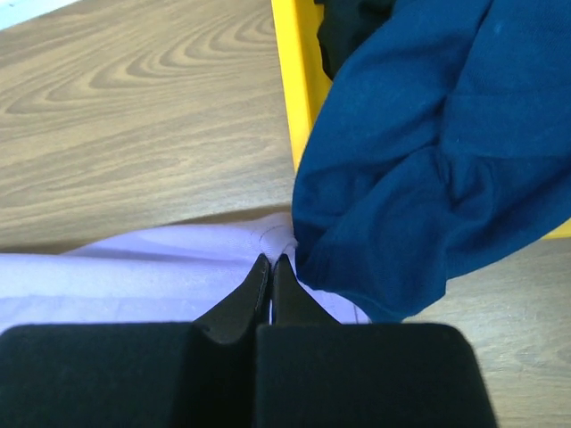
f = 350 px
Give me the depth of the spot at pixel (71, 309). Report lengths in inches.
11.5
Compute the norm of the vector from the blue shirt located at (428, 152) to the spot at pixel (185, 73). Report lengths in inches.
7.3
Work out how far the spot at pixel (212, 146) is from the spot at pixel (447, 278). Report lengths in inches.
7.1
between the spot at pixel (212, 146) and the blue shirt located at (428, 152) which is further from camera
spot at pixel (212, 146)
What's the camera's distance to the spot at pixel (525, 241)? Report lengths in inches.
5.2
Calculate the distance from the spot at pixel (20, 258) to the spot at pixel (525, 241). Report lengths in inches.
14.0
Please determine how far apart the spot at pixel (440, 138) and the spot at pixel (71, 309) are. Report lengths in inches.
12.1
